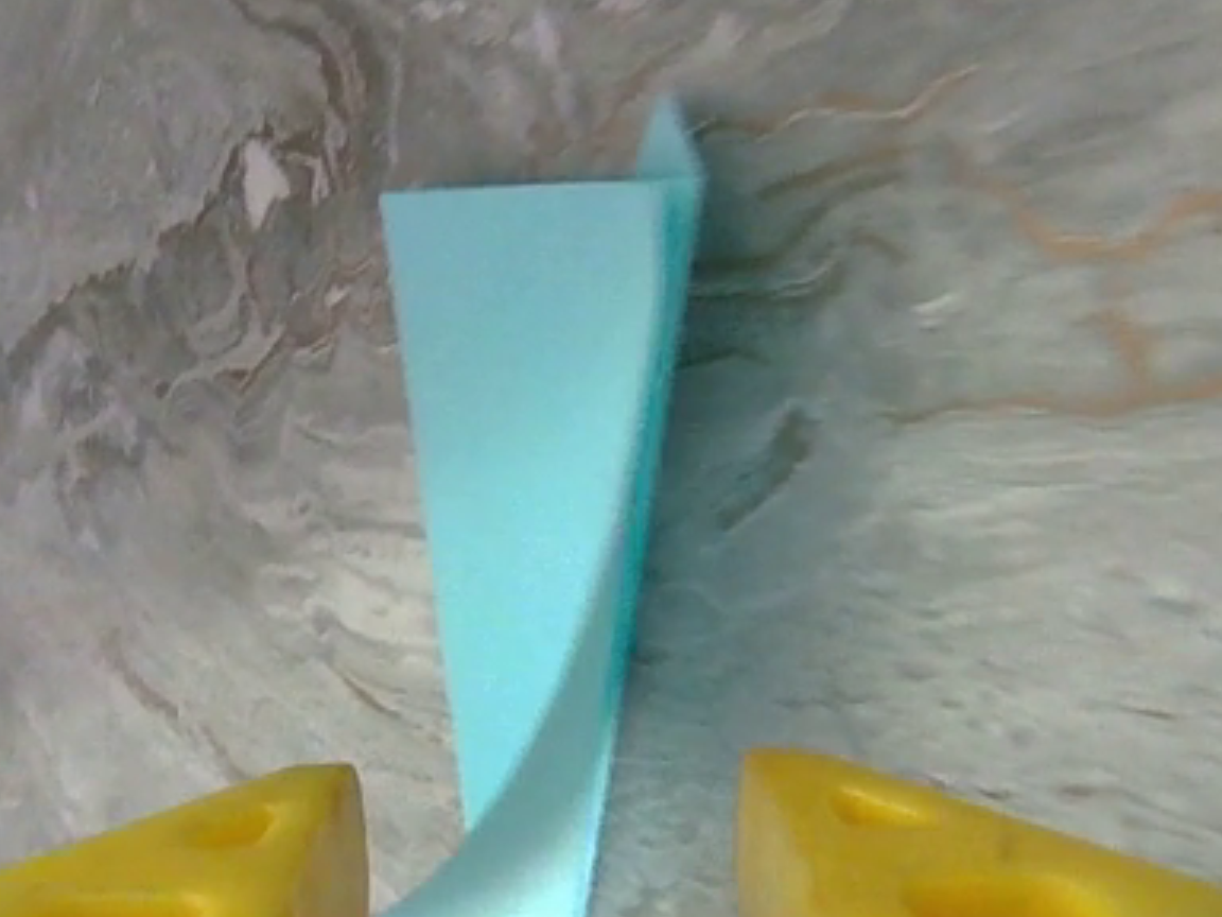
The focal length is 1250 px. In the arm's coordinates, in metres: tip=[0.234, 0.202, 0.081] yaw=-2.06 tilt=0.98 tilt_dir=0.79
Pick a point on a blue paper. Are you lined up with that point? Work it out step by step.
Blue paper: at (539, 297)
Where the gripper would land if lowered straight down: (1066, 602)
Offset right in the image ≈ -0.089 m
Offset up in the image ≈ 0.023 m
Image right, in the arm's axes = (cos(yaw), sin(yaw)) = (cos(-2.06), sin(-2.06)) = (-0.470, -0.883)
Image up, in the arm's axes = (-sin(yaw), cos(yaw)) = (0.883, -0.470)
Move = offset right × image right + offset up × image up = -0.089 × (-0.470, -0.883) + 0.023 × (0.883, -0.470) = (0.062, 0.068) m
New position = tip + move = (0.234, 0.202) + (0.062, 0.068) = (0.296, 0.270) m
Length of the move = √(0.062² + 0.068²) = 0.092 m
Lined up (within 0.02 m)? 0.092 ≥ 0.02, so no
